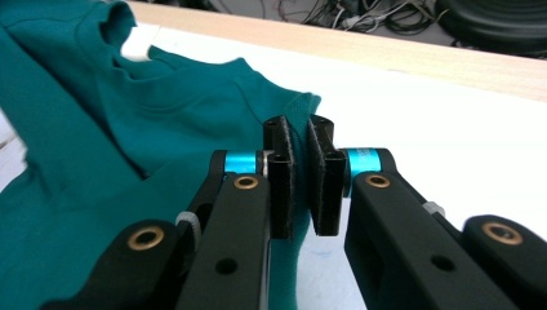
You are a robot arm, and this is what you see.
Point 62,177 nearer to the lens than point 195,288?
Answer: No.
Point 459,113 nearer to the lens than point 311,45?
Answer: Yes.
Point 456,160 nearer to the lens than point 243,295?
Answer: No.
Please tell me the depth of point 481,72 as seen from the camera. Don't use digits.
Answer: Two hundred eighty-five millimetres.
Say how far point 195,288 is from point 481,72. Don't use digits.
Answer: Three hundred forty-seven millimetres.
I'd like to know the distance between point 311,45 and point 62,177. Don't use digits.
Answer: Three hundred five millimetres.
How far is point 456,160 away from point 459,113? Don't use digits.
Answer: Fifty-one millimetres.
